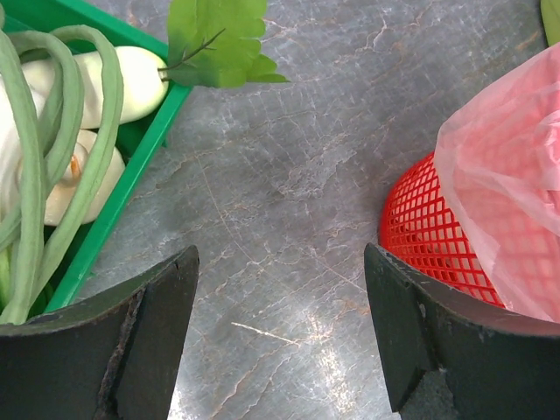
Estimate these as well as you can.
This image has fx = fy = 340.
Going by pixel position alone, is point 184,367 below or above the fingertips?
Below.
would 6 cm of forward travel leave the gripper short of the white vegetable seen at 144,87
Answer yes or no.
Yes.
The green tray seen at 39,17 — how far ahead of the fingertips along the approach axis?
About 21.7 cm.
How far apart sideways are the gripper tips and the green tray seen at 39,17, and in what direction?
19.5 cm left.
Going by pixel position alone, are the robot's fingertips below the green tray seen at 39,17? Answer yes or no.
Yes.
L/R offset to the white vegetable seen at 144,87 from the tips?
10.1 cm left.
